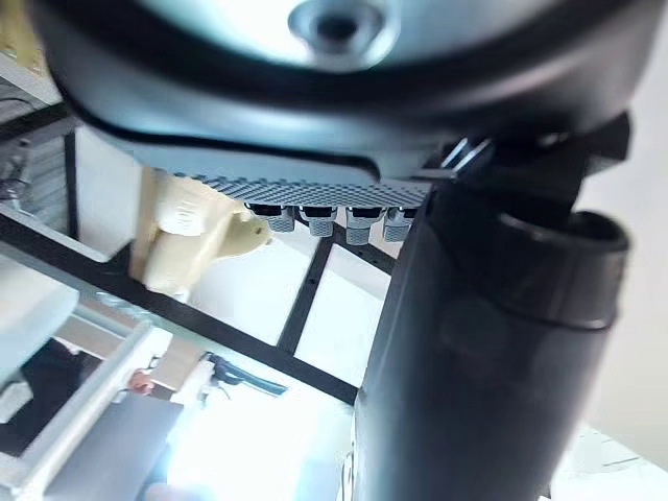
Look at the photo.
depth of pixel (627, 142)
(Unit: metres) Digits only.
0.046
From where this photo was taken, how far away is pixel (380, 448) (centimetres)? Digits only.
6.7
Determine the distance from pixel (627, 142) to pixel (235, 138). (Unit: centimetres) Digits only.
6.0
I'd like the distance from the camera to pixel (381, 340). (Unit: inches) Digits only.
2.7
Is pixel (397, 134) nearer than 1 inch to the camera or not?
nope
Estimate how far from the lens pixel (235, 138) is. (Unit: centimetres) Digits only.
5.0
